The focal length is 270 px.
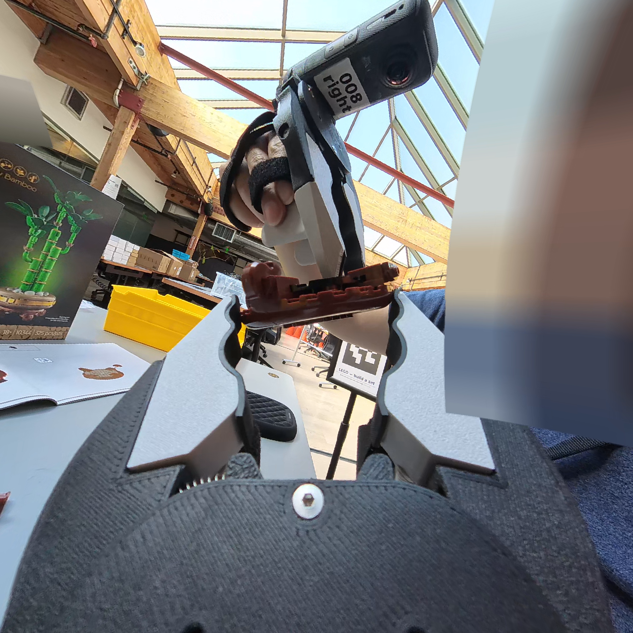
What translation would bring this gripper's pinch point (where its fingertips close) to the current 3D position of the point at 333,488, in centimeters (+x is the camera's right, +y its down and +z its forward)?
(0.4, 4.8, -10.1)

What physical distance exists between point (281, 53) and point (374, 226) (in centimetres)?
345.7

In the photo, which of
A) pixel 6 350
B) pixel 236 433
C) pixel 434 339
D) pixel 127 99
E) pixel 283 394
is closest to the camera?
pixel 236 433

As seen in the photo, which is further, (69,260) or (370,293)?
(69,260)

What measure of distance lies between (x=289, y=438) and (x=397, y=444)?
0.394m

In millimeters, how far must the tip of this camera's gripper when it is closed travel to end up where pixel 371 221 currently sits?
4981

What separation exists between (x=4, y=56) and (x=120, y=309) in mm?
5534

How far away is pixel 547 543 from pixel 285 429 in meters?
0.407

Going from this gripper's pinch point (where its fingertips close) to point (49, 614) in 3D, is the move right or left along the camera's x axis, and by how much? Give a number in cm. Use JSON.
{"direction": "left", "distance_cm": 4.1}

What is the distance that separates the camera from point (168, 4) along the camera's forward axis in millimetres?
3722

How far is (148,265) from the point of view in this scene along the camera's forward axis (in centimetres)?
395.6

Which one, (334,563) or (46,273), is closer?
(334,563)

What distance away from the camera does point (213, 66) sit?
4.778 meters

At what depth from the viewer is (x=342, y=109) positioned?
0.707 feet

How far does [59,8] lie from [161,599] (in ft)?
19.672

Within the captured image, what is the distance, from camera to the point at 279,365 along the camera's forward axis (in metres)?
4.402

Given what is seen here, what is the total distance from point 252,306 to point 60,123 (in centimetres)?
670.0

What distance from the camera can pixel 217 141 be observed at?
4.197 m

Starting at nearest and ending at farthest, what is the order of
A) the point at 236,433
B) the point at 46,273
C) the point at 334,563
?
the point at 334,563
the point at 236,433
the point at 46,273

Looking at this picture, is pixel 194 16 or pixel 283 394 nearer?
pixel 283 394

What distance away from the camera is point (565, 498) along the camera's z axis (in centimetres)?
5.4

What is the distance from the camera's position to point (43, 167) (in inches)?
13.92

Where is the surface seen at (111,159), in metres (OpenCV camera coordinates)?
(-3.047, -2.337, 3.943)

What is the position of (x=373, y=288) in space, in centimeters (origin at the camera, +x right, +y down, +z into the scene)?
(2.4, -1.2, 11.3)

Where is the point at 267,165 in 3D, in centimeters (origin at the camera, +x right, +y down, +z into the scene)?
(-3.3, -10.0, 17.6)

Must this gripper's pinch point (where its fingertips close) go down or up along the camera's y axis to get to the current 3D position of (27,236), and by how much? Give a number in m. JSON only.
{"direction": "up", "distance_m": 0.096}

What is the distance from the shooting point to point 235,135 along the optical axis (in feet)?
13.919
